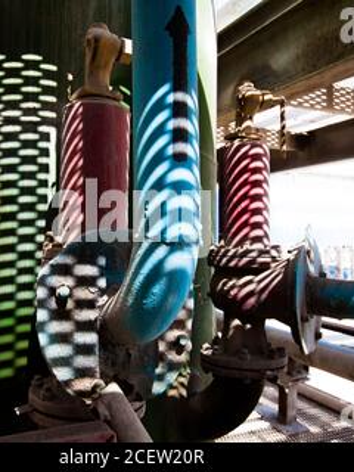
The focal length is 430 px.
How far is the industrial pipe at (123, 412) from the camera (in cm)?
107.3
